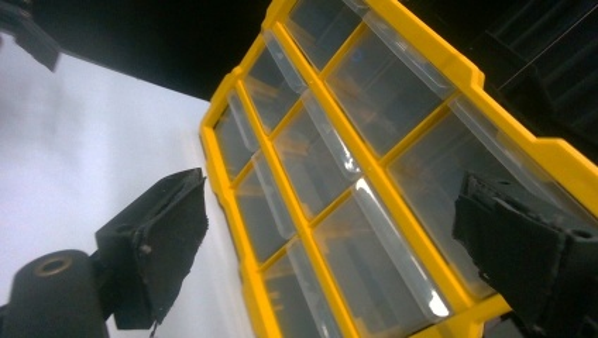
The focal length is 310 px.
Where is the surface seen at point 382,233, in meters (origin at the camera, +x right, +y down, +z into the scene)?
(0.066, 0.050, 0.239)

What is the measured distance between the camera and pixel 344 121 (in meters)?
0.288

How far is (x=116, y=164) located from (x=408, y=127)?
32.5 cm

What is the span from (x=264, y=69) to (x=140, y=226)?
0.361 m

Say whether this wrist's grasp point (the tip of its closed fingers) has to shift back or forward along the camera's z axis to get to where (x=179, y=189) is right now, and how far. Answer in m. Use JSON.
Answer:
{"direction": "back", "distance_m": 0.031}

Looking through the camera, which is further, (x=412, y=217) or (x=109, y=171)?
(x=109, y=171)

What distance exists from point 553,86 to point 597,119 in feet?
0.908

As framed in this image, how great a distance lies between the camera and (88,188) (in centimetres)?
31.9

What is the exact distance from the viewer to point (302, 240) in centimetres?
30.3

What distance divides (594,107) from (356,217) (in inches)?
81.14

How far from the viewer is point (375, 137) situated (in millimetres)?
268

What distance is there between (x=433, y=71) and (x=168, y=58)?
1.408ft

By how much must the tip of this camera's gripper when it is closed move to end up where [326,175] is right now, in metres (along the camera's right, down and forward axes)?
(0.019, 0.000, 0.188)

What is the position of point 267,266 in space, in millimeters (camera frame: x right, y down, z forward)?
(-35, 110, 342)

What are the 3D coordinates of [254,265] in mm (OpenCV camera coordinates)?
(-51, 113, 355)

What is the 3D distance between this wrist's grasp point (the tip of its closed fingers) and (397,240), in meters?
0.144

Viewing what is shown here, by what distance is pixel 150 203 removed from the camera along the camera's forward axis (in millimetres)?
73

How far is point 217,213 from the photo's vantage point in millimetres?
408

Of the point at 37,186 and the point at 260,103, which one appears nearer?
the point at 37,186

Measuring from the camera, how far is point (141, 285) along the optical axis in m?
0.064

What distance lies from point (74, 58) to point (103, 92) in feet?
0.226

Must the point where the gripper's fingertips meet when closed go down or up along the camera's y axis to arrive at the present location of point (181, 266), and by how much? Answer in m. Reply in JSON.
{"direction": "down", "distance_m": 0.019}

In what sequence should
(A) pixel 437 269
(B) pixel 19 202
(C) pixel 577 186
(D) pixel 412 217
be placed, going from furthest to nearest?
1. (B) pixel 19 202
2. (D) pixel 412 217
3. (A) pixel 437 269
4. (C) pixel 577 186

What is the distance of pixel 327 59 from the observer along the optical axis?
323 mm

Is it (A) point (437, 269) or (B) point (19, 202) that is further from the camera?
(B) point (19, 202)

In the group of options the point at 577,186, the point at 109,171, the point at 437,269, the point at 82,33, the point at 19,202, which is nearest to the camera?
the point at 577,186

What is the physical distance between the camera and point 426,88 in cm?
24.0
